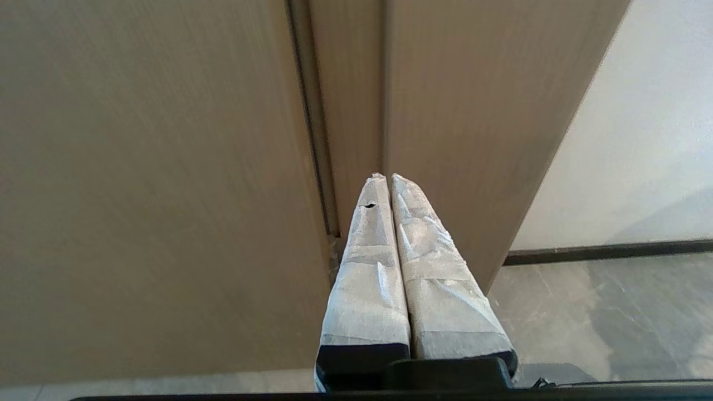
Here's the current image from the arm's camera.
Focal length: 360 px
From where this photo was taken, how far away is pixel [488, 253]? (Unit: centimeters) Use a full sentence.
The distance between the lens and pixel [488, 253] is 51.7 cm.
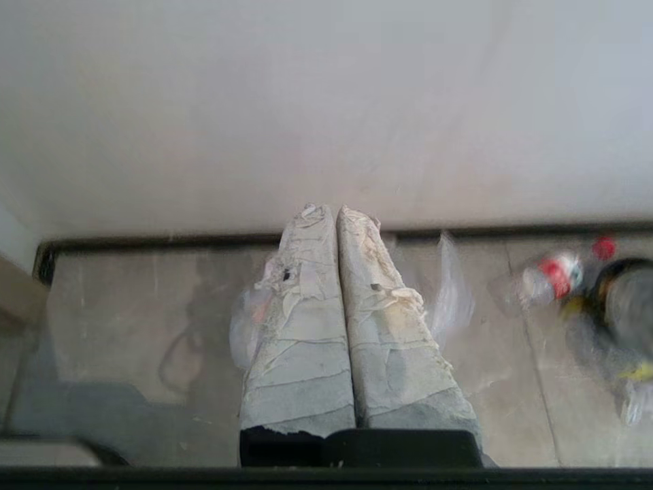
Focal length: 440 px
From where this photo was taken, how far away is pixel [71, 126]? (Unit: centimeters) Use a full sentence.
The distance between the lens and pixel [71, 126] is 49.9 cm.
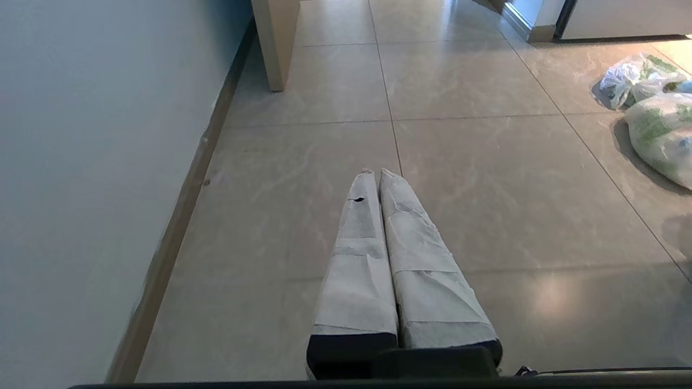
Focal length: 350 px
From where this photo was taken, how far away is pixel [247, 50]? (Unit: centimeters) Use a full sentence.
The distance between the lens and pixel [247, 50] is 156.8 cm.
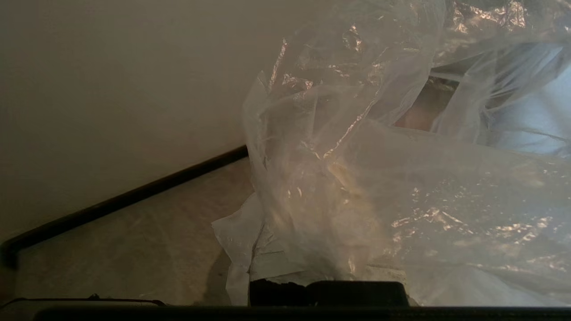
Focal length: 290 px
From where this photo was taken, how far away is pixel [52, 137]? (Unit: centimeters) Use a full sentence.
The distance between the lens and pixel [52, 137] is 62.2 cm.
